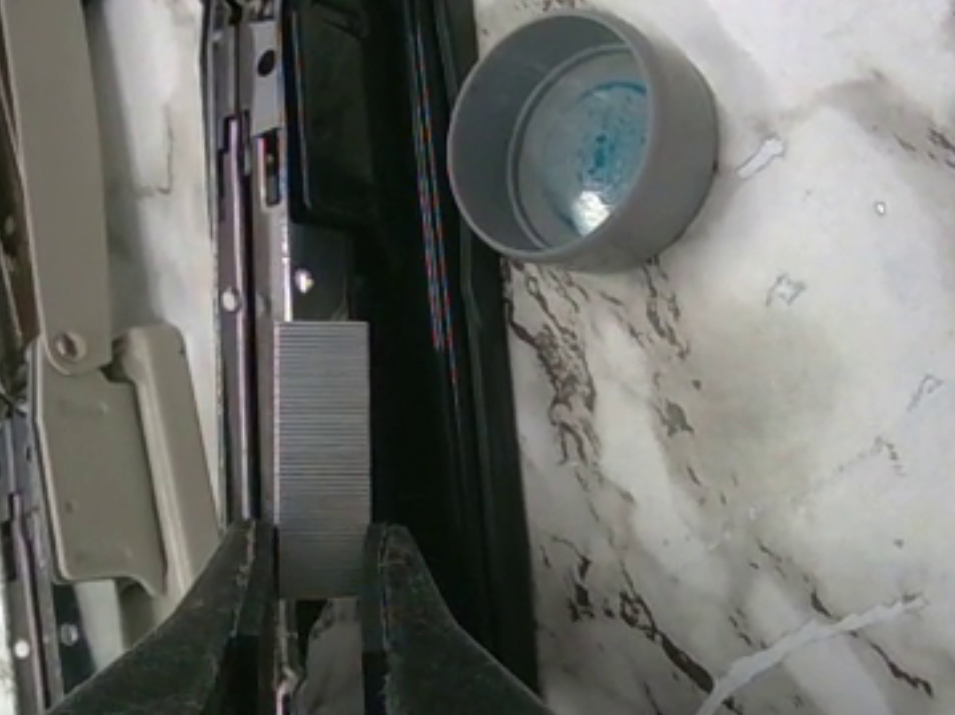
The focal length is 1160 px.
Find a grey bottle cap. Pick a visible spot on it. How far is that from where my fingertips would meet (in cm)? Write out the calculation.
Where the fingertips would meet: pixel (333, 546), depth: about 14.9 cm
Grey bottle cap: pixel (581, 147), depth: about 16.0 cm
Forward = object depth - fingertip depth = 16.0 - 14.9 = 1.1 cm
Right of the fingertips: about 3.4 cm
Down from the fingertips: about -5.4 cm
Distance = sqrt(forward^2 + right^2 + down^2) = sqrt(1.1^2 + 3.4^2 + (-5.4)^2) = 6.5 cm
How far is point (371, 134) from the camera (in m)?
0.168
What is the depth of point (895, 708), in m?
0.132
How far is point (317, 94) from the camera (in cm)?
16.3
